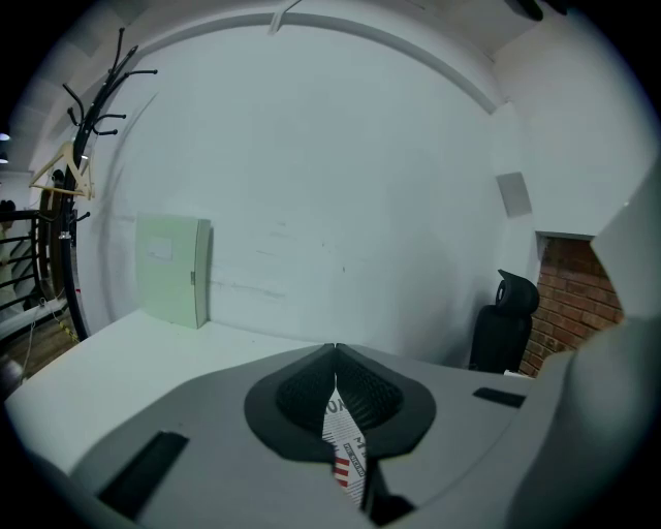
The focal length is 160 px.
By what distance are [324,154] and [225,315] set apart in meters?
0.575

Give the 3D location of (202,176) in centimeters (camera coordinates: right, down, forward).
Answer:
(-38.8, -26.9, 35.1)

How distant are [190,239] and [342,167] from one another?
45.5cm

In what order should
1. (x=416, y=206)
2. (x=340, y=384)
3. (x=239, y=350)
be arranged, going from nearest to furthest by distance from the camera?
(x=340, y=384) → (x=239, y=350) → (x=416, y=206)

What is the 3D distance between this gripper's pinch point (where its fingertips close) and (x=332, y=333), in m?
0.409

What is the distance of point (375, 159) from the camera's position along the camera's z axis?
1.376 feet

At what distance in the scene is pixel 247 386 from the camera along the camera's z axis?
5.3 cm

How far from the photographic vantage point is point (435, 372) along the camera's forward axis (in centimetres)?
6.1

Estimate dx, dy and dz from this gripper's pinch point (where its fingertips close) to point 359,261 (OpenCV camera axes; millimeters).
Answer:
(74, -64, 351)

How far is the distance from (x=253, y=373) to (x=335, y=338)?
0.467 metres

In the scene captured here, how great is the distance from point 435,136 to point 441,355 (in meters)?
0.949

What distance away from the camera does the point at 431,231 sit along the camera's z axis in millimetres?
484

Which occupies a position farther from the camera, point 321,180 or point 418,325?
point 418,325

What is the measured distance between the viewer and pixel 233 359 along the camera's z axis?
1.036 feet

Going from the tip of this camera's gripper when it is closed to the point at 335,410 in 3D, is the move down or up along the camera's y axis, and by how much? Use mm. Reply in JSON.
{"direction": "down", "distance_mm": 216}

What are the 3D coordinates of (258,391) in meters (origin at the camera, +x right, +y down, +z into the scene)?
(-0.031, 0.052, 0.051)

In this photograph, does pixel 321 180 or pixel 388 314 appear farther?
pixel 388 314

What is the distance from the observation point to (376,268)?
47.1cm

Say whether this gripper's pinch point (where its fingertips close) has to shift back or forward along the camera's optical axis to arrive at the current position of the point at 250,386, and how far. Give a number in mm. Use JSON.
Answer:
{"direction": "back", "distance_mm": 57}

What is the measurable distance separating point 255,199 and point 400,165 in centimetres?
45.8

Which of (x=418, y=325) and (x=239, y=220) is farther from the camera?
(x=418, y=325)

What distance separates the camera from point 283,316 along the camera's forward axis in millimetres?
452

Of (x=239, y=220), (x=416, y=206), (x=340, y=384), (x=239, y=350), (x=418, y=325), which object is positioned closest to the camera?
(x=340, y=384)

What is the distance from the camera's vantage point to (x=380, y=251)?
0.465 meters

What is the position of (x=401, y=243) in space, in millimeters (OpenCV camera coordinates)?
(220, -71, 472)

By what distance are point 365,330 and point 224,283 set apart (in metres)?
0.470

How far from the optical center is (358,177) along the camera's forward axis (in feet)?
1.381
